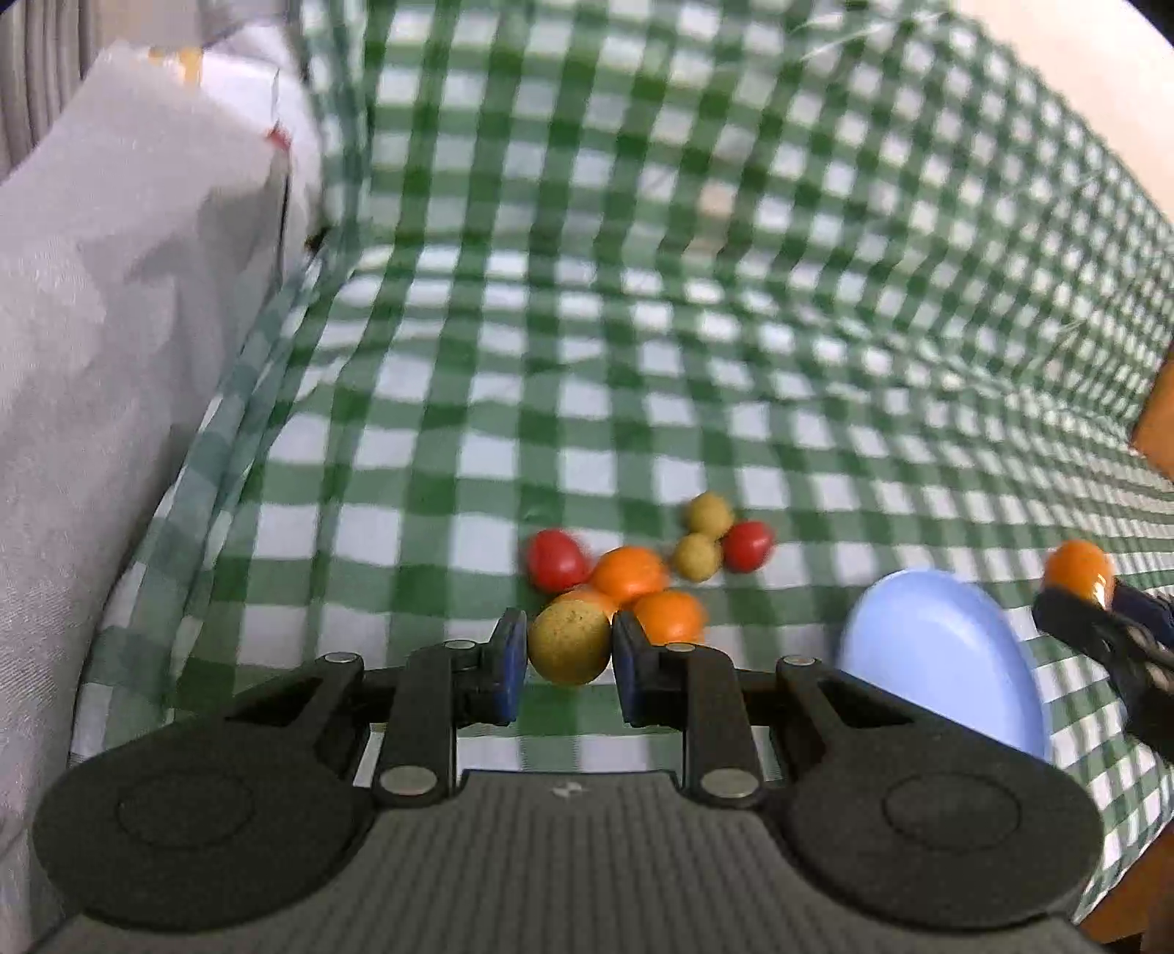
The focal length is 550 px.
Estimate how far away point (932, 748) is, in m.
0.058
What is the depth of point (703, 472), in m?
0.352
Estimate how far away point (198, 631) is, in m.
0.207
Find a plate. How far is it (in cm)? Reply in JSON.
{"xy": [946, 652], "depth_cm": 29.2}
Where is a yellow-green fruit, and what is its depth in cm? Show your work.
Pixel: (569, 644)
Edge pixels: (569, 600), (569, 685)
Apparent size = 685 − 600 = 85 px
True size ≈ 2.2 cm
Depth = focal length × true size / apparent size = 550 × 2.2 / 85 = 14.2 cm
